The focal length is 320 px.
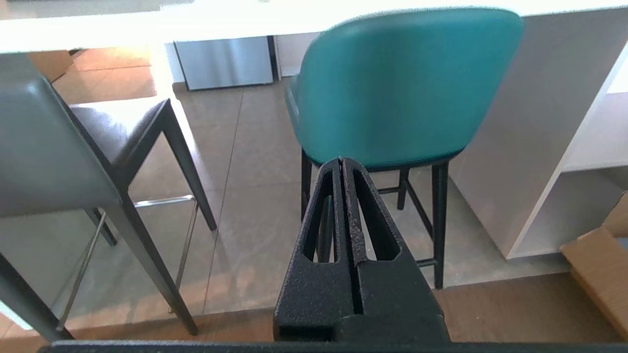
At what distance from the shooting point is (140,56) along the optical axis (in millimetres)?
2862

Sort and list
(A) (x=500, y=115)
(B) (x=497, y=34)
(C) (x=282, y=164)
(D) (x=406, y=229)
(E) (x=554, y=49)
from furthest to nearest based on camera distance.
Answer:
(C) (x=282, y=164)
(D) (x=406, y=229)
(A) (x=500, y=115)
(E) (x=554, y=49)
(B) (x=497, y=34)

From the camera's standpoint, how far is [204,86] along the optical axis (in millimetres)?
2226

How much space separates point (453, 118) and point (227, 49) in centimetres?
189.2

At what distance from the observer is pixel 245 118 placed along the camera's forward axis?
190.5 centimetres

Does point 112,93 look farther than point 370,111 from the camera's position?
Yes

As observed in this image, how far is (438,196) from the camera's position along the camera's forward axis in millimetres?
782

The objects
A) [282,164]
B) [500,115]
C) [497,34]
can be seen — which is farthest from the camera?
[282,164]

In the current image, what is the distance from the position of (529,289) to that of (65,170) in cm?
124.9

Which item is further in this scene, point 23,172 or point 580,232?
point 580,232

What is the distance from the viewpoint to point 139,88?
92.18 inches

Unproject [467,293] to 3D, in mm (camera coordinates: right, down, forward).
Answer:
(475, 367, 985)

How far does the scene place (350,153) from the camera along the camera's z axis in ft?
1.980

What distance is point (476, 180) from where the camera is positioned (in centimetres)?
108.7

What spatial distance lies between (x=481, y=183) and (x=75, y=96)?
271.6 centimetres

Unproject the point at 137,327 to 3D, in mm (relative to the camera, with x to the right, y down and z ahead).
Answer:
(-545, 460, 953)

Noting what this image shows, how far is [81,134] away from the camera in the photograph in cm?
52.2

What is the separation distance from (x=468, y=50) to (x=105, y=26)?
539 millimetres

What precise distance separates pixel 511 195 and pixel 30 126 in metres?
1.105

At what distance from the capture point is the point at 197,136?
1.782 metres

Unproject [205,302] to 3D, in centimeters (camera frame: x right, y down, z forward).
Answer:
(-35.5, 40.4, 100.5)

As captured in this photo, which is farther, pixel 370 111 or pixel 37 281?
pixel 37 281

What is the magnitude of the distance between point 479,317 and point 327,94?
0.831m
